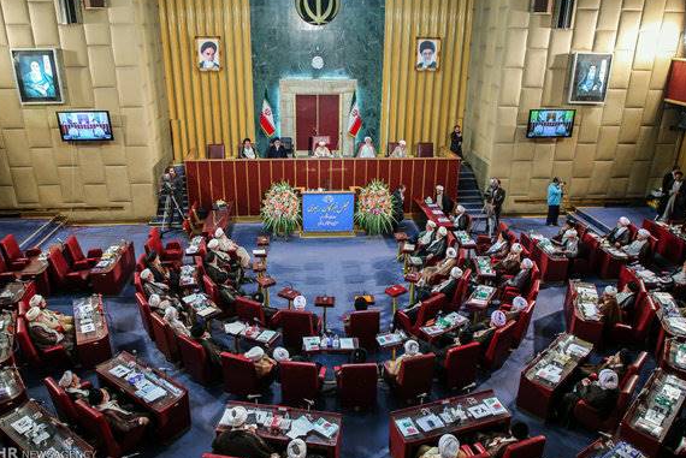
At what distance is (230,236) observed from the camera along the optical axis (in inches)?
596

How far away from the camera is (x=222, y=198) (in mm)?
15969

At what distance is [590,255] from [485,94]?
660cm

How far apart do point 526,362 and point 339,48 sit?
40.3 ft

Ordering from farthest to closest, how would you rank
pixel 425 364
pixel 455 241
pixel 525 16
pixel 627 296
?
1. pixel 525 16
2. pixel 455 241
3. pixel 627 296
4. pixel 425 364

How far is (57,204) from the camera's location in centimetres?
1591

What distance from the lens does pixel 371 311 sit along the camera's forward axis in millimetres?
9404

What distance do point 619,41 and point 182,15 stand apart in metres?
13.2

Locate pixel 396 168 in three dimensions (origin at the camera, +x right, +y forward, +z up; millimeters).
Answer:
(1581, 16088, 1779)

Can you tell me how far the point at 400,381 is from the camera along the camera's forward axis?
8.30m

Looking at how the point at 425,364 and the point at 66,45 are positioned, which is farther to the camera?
the point at 66,45

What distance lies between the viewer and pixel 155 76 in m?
16.8

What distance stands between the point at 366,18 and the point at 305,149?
484 cm

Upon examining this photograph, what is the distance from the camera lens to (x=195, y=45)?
690 inches

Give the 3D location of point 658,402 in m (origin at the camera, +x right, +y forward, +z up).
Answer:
(4.43, 7.66, -2.43)

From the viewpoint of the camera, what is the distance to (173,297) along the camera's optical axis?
10.5 m

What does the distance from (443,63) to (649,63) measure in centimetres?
608

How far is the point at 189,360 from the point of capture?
887 cm

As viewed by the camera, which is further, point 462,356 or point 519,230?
point 519,230

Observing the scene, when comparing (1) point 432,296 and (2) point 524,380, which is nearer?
(2) point 524,380

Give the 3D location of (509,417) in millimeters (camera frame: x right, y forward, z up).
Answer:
(2278, 7435, -2584)

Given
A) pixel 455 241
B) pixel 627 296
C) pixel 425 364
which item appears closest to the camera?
pixel 425 364

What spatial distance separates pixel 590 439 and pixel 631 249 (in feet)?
20.2
